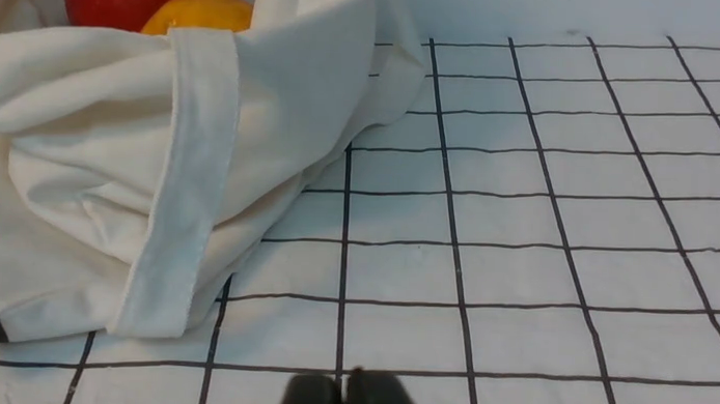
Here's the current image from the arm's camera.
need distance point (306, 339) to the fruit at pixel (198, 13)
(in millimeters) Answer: Approx. 176 mm.
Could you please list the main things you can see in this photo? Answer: Cloth bag, round colourful items, gridded surface, gripper tips
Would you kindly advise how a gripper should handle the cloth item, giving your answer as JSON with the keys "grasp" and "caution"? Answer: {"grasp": "pinch a fold of the fabric gently", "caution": "lift slowly so that nothing inside rolls out"}
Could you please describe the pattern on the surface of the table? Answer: The white surface is marked with dark lines that cross to form a grid.
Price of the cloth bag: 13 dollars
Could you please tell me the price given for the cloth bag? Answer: 13 dollars
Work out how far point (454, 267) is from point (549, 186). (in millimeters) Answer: Approx. 86 mm.
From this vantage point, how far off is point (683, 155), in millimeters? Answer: Approx. 512 mm.
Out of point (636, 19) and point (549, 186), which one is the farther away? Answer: Point (636, 19).
